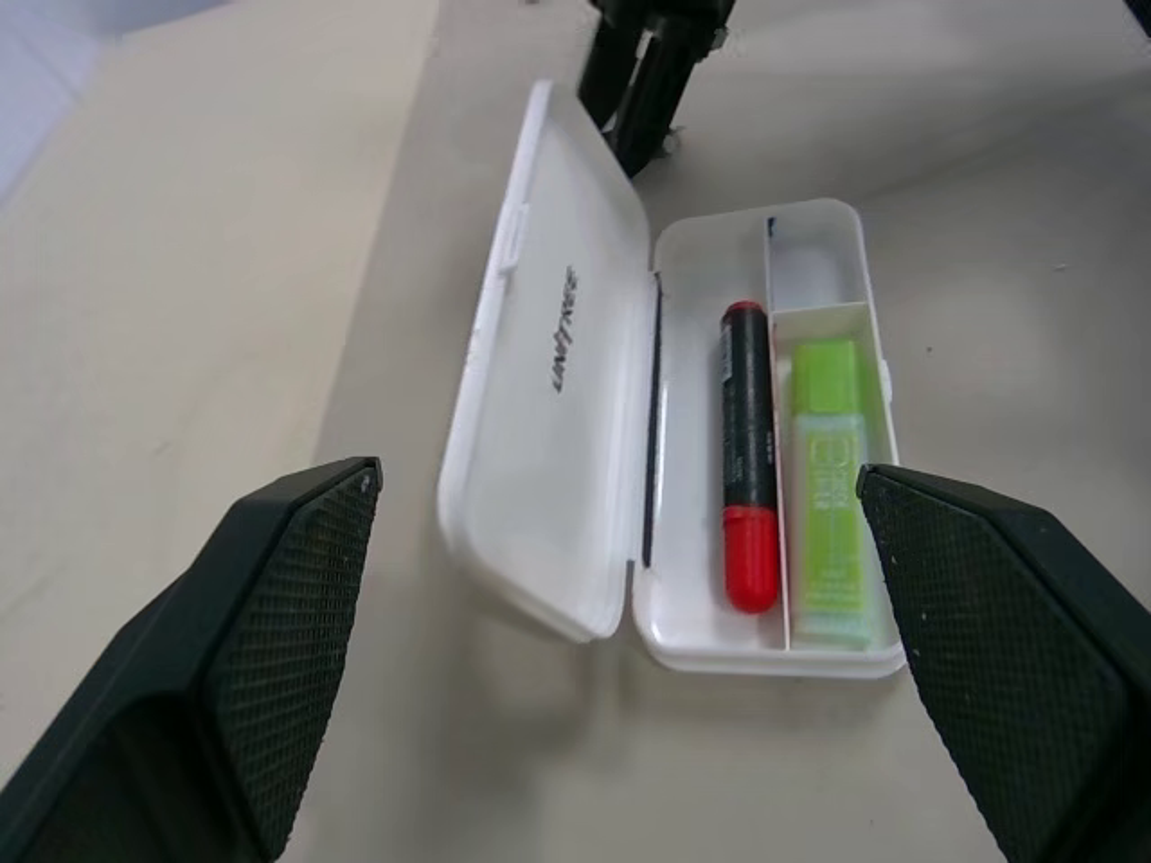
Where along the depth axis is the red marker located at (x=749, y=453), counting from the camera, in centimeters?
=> About 24.2 cm.
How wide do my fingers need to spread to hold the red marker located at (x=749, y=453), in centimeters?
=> About 1.7 cm.
